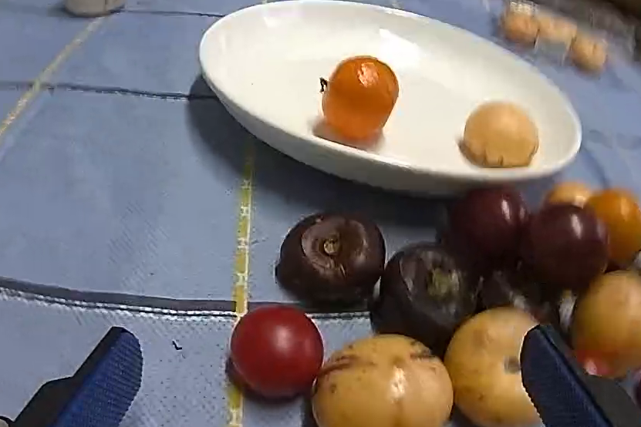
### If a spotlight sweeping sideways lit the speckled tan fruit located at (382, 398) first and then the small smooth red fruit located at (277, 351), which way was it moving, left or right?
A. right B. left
B. left

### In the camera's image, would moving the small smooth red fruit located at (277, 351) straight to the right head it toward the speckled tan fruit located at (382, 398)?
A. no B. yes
B. yes

